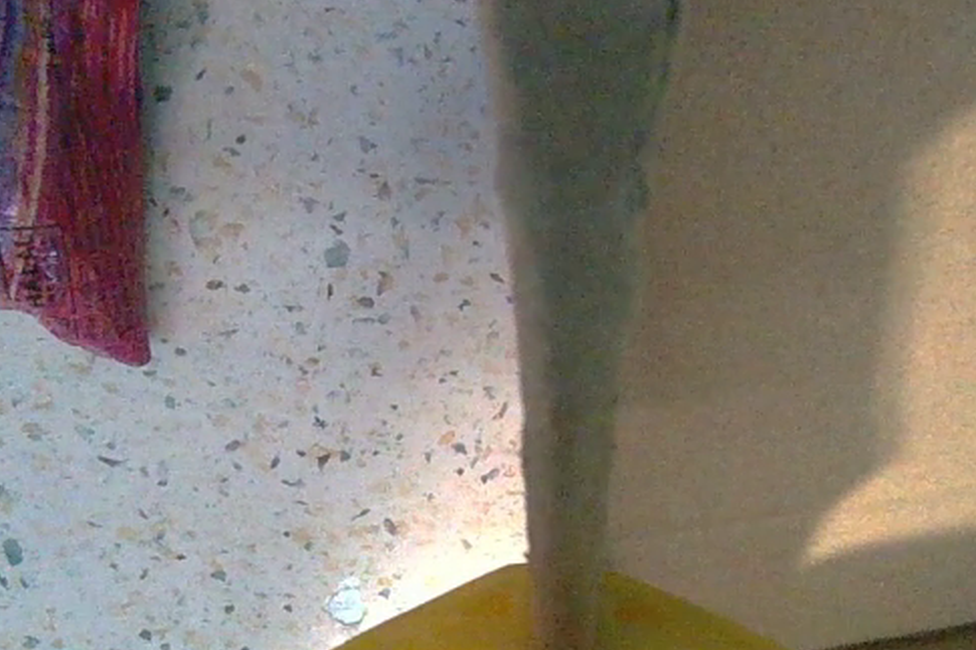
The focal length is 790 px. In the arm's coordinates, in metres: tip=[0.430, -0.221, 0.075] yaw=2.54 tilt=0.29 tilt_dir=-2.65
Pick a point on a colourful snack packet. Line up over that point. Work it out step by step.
Colourful snack packet: pixel (27, 214)
Where the gripper would land: (523, 437)
Error right in the image ≈ -0.073 m
Error up in the image ≈ 0.046 m
Image right, in the arm's axes = (cos(yaw), sin(yaw)) = (cos(2.54), sin(2.54)) = (-0.824, 0.566)
Image up, in the arm's axes = (-sin(yaw), cos(yaw)) = (-0.566, -0.824)
Move = error right × image right + error up × image up = -0.073 × (-0.824, 0.566) + 0.046 × (-0.566, -0.824) = (0.034, -0.079) m
Goal = tip + move = (0.430, -0.221) + (0.034, -0.079) = (0.464, -0.300) m
Length of the move = √(0.034² + (-0.079)²) = 0.086 m
Lined up to begin with (within 0.02 m)? 0.086 ≥ 0.02, so no
